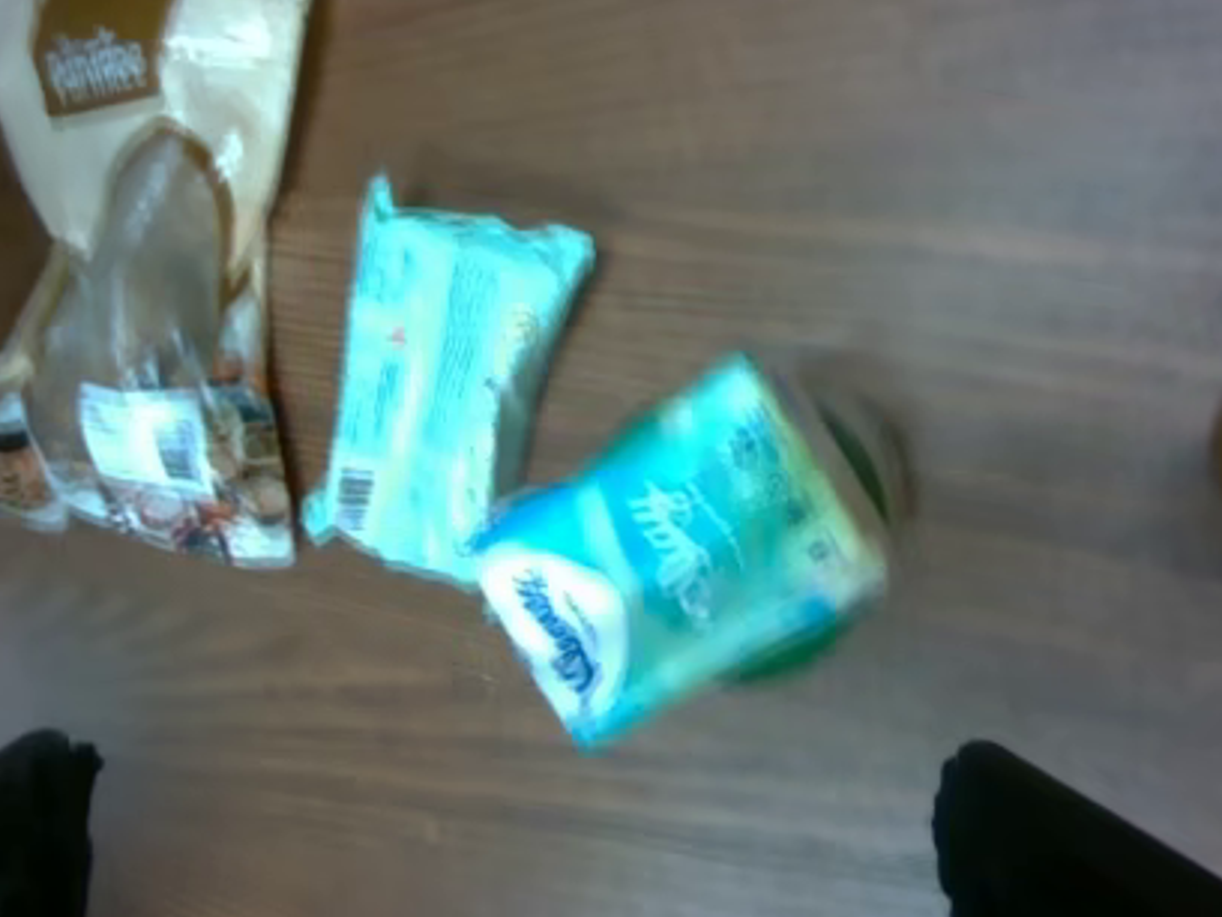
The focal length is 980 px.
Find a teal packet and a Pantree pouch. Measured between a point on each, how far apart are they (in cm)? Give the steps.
Teal packet: at (465, 280), depth ≈ 29.4 cm
Pantree pouch: at (139, 46), depth ≈ 33.0 cm
Difference across the image ≈ 14.3 cm
Depth difference = 33.0 - 29.4 = 3.6 cm
Distance = √(difference across the image² + depth difference²) = √(14.3² + 3.6²) = 14.7 cm
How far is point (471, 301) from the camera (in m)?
0.29
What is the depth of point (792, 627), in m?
0.18
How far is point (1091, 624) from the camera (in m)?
0.26
